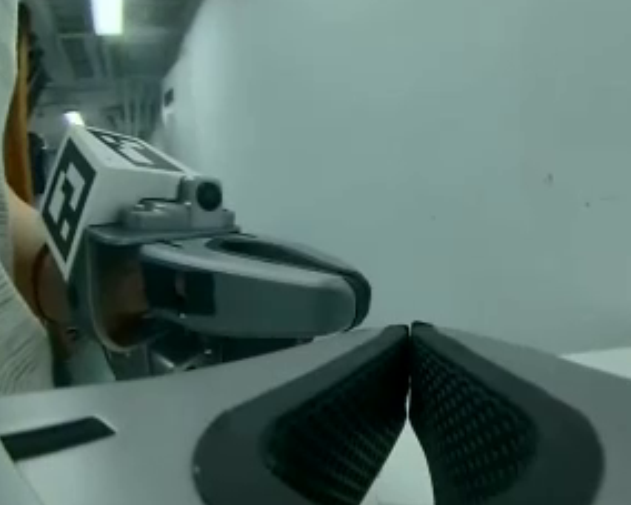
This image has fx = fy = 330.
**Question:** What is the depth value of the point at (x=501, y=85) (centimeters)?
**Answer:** 40.1

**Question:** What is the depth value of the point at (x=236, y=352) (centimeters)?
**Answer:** 17.9

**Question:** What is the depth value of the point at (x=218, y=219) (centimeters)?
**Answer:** 22.1

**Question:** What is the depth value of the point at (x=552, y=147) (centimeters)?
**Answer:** 36.9

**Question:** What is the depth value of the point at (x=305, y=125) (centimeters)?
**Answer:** 92.9

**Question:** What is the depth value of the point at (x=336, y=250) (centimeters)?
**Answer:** 95.2

